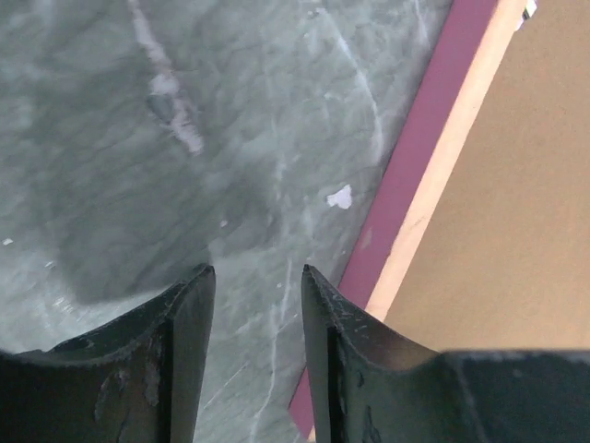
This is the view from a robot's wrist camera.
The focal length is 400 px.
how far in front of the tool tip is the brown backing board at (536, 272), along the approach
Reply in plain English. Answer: The remaining forward travel before the fingers are even with the brown backing board at (536, 272) is 0.064 m.
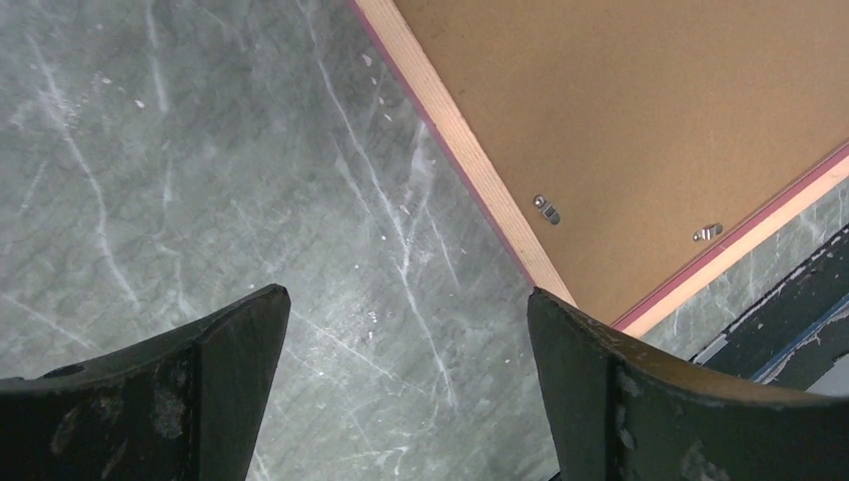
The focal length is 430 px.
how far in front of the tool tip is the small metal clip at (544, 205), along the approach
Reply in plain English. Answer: The remaining forward travel before the fingers are even with the small metal clip at (544, 205) is 0.101 m.
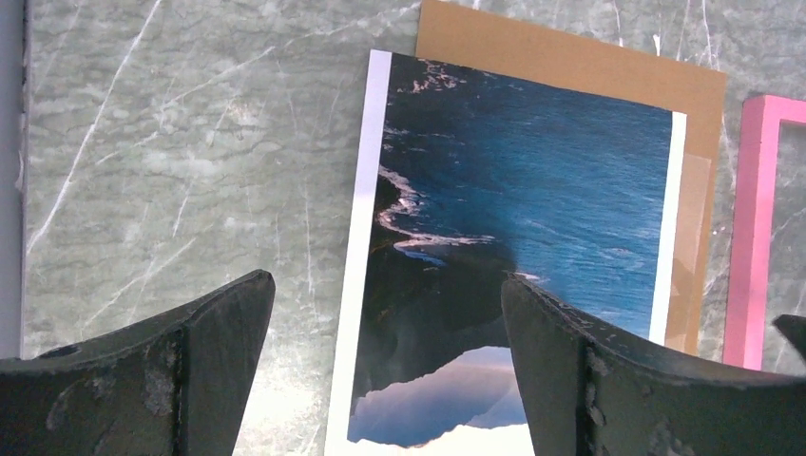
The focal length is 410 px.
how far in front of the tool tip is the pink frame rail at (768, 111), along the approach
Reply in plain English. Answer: The remaining forward travel before the fingers are even with the pink frame rail at (768, 111) is 0.253 m.
